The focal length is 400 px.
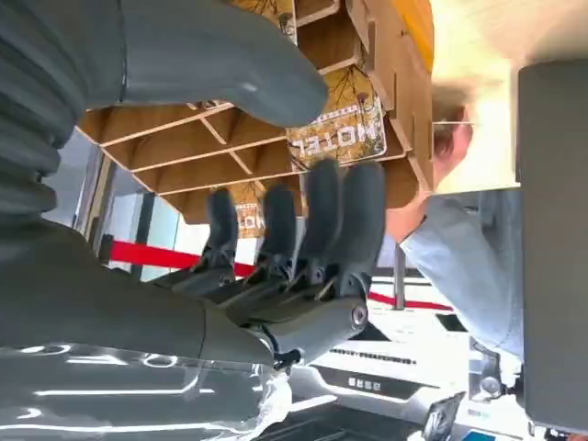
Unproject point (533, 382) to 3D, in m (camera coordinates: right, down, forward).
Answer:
(0.131, 0.089, 0.207)

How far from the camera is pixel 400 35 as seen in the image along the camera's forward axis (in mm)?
196

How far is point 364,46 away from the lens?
0.531 feet

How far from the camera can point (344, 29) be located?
0.548 ft

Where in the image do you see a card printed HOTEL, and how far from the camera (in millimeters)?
(342, 126), 187 millimeters

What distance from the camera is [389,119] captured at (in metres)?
0.190

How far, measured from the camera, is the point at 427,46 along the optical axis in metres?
0.227

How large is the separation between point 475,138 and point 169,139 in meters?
0.343

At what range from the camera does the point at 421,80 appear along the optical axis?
0.220m

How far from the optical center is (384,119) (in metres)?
0.190

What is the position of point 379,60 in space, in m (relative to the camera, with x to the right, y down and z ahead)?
(0.038, -0.070, 0.171)

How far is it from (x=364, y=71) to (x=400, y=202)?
8.2 cm

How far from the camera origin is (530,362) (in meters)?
0.211

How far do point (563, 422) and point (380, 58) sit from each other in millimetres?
204
